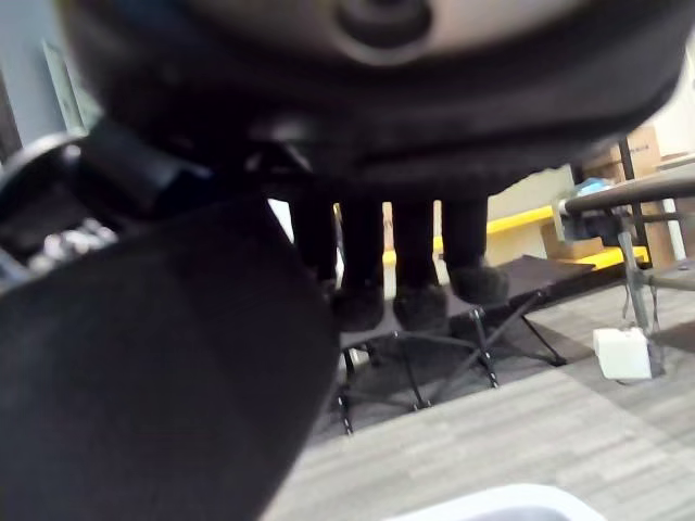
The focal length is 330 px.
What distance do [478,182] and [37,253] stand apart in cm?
9.2

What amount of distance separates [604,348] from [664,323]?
418 mm

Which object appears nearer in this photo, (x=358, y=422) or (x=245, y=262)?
(x=245, y=262)

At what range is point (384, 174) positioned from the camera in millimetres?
64

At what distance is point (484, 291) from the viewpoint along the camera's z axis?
0.332ft

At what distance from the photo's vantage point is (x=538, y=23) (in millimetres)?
43

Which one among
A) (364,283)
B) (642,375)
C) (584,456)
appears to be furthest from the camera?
(642,375)

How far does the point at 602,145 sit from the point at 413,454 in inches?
48.01

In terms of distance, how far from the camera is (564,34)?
0.142ft

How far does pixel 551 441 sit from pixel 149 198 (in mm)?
1226

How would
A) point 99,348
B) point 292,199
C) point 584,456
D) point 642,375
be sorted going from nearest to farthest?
point 99,348 < point 292,199 < point 584,456 < point 642,375

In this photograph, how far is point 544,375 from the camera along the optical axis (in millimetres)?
1293

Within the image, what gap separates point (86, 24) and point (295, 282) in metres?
0.049

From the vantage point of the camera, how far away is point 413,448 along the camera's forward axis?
1.112m

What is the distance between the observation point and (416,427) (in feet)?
3.990

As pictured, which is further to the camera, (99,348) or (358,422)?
(358,422)

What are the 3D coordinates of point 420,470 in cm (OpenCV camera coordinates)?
(20.7, 62.2, 101.6)

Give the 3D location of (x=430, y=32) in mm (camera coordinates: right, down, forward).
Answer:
(10, -32, 44)

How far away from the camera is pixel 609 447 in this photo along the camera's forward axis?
35.17 inches

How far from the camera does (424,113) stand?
51 mm

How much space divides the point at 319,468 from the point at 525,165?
1.323 m

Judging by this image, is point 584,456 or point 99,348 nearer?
point 99,348

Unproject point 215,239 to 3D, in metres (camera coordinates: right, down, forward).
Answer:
(-0.025, -0.005, 0.059)
